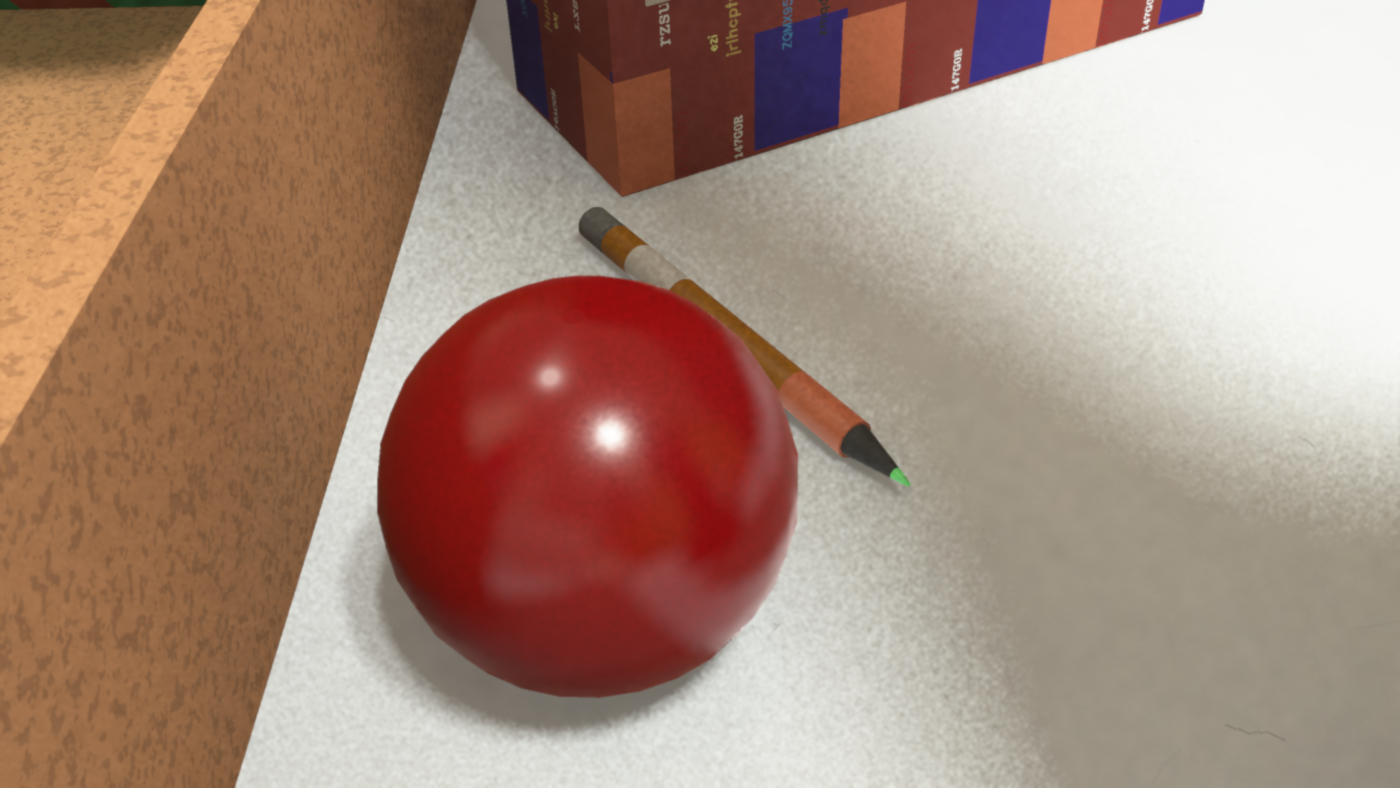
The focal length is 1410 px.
1. I need to know which is nearer the camera, the pen at (779, 367) or the ball at (587, 486). Answer in a sentence.
It's the ball.
2. I need to know which is nearer the camera, point (942, 575) or point (5, 63). Answer in a sentence.
It's point (942, 575).
3. I need to know which is nearer the camera, point (33, 191) or point (1027, 704). Answer in a sentence.
It's point (1027, 704).
4. I need to know which is nearer the camera, point (471, 630) or point (319, 688). Answer in a sentence.
It's point (471, 630).
5. Depth reading at point (725, 632)? Tell me briefly.
Roughly 180 mm from the viewpoint.
